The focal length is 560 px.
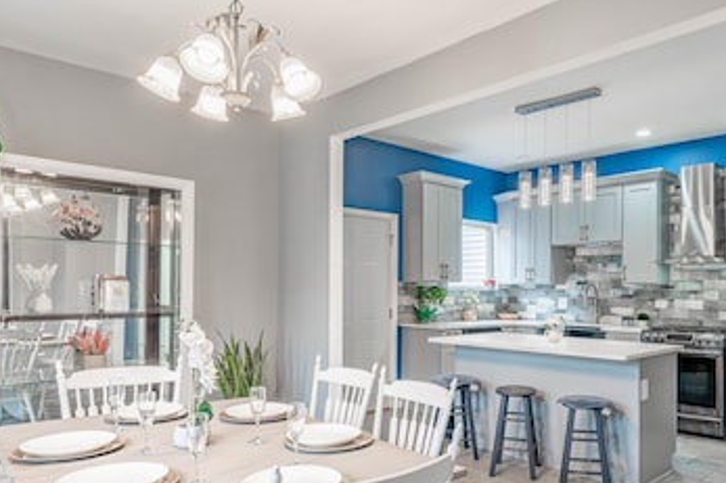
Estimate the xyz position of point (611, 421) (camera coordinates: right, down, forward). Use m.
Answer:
(1.64, 1.19, 3.38)

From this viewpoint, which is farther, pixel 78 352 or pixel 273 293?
pixel 273 293

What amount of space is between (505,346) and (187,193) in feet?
8.23

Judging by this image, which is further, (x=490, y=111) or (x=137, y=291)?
(x=490, y=111)

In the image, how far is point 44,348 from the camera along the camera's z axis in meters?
3.61

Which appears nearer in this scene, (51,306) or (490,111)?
(51,306)

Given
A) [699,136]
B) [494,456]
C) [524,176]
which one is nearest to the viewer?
[494,456]

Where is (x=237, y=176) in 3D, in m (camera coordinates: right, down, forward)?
(-0.97, -0.49, 4.72)

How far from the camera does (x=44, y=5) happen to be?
337cm

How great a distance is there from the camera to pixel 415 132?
218 inches

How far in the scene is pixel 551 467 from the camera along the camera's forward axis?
368 cm

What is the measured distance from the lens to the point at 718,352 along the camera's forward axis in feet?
14.6

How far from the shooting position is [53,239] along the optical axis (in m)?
3.75

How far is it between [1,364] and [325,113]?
8.80 ft

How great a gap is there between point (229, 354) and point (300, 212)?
4.12 ft

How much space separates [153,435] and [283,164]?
312 cm

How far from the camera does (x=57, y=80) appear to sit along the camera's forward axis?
13.3ft

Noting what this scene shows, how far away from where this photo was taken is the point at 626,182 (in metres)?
5.60

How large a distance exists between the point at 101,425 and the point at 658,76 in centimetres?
402

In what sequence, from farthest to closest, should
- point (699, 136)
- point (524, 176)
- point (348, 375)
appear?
point (699, 136)
point (524, 176)
point (348, 375)

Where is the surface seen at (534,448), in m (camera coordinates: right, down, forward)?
(1.17, 1.41, 3.52)

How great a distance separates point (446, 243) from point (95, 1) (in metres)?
3.81

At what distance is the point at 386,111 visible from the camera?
389 centimetres
